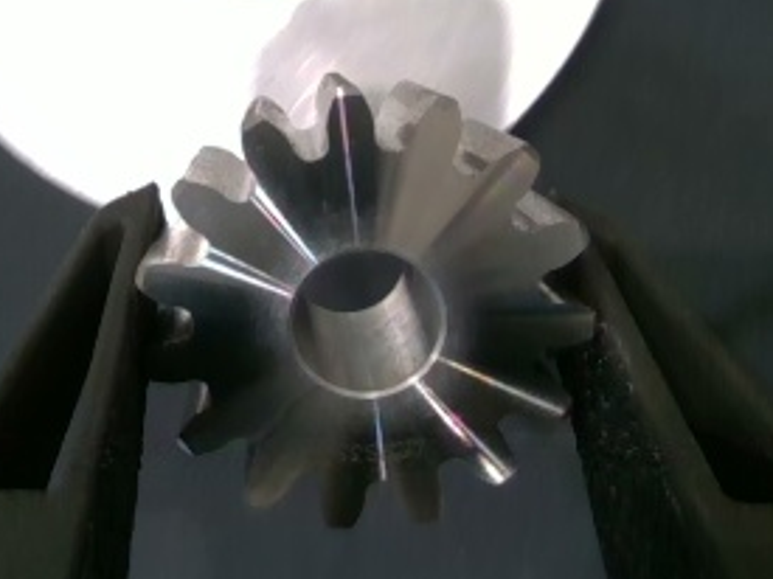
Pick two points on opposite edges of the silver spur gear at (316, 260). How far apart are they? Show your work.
Physical span ≈ 4.4 cm
Endpoints: (196, 157), (501, 419)
Apparent span = √((501 − 196)² + (419 − 157)²) = 402 px
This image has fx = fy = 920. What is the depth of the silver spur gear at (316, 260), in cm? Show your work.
Distance from the camera = focal length × physical span / apparent span = 920 × 4.4 / 402 = 10.1 cm
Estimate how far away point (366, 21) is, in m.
0.174
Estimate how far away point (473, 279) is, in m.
0.098
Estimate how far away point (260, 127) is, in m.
0.096
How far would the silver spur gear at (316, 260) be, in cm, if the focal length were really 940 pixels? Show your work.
Distance from the camera = focal length × physical span / apparent span = 940 × 4.4 / 402 = 10.3 cm
